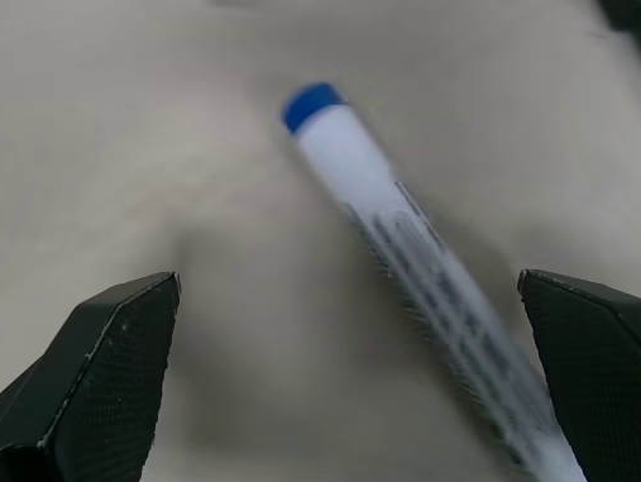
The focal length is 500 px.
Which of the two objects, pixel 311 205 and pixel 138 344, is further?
pixel 311 205

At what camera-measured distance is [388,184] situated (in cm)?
10.1

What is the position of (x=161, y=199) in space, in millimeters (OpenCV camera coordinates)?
(-36, -9, 112)

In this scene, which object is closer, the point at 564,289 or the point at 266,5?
the point at 564,289

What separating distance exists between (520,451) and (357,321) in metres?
0.039

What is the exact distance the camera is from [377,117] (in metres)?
0.114

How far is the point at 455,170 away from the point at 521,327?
1.43 inches

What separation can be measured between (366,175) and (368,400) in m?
0.046

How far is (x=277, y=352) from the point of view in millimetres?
103

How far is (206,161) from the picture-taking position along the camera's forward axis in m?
0.114

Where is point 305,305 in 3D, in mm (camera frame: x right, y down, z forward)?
(-3, 14, 106)

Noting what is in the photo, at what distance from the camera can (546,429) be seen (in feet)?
0.301

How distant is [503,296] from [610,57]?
64mm

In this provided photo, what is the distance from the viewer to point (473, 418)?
10.1 centimetres

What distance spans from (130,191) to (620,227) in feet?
0.358

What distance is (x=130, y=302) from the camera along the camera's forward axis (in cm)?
7.6

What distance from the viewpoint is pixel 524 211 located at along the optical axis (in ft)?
0.359

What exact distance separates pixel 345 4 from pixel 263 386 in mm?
90

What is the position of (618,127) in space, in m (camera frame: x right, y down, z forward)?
(0.068, -0.026, 0.114)

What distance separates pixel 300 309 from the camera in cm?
10.6
